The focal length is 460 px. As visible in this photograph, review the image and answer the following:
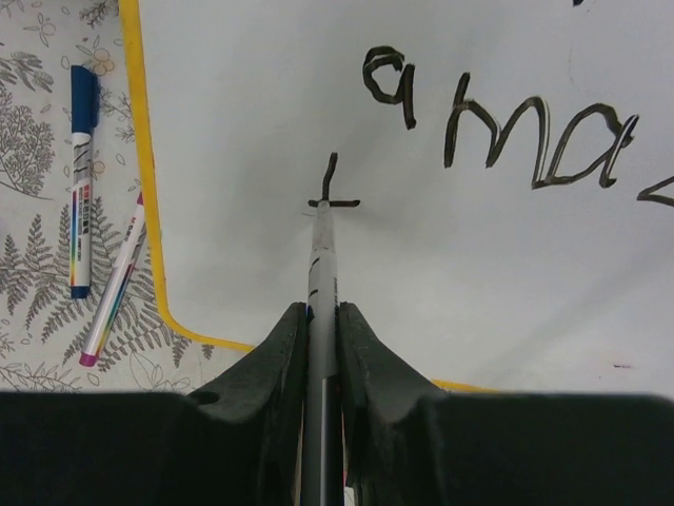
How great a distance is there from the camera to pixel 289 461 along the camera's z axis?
0.077 meters

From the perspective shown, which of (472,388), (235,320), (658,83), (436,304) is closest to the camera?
(658,83)

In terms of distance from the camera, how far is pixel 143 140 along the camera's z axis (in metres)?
0.165

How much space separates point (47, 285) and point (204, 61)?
20.0 cm

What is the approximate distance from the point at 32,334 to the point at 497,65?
0.285 metres

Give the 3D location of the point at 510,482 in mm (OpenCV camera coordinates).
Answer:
(11, 15, 30)

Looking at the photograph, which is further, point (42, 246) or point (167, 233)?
point (42, 246)

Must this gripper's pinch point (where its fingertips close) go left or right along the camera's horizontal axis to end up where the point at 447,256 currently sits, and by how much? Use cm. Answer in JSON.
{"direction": "right", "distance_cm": 5.1}

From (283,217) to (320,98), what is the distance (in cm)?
5.4

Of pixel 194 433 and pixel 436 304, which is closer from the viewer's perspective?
pixel 194 433

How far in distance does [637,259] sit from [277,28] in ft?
0.544

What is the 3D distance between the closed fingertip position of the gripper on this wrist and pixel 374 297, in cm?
7.1

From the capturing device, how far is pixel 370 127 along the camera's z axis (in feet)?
0.512

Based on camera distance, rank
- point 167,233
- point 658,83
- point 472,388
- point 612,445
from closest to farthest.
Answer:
point 612,445 < point 658,83 < point 167,233 < point 472,388

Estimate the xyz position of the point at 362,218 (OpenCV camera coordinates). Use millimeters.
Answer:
(10, -14, 183)

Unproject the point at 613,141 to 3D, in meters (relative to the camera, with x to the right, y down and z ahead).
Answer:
(0.092, -0.037, 0.154)

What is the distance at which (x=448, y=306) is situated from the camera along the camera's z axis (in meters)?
0.217

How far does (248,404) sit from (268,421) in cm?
1.4

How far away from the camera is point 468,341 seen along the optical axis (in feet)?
0.769

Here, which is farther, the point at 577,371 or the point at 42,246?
the point at 42,246

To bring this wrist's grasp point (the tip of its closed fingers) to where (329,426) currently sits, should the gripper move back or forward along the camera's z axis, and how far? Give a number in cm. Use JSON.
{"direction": "back", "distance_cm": 5.0}

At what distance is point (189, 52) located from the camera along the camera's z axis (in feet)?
0.466

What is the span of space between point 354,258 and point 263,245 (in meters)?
0.040

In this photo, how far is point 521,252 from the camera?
0.190m

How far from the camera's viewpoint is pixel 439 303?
216 millimetres

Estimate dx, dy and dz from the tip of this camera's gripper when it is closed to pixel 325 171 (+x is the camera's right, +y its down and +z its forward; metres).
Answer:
(0.000, -0.050, 0.020)

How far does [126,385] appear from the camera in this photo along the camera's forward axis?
269 millimetres
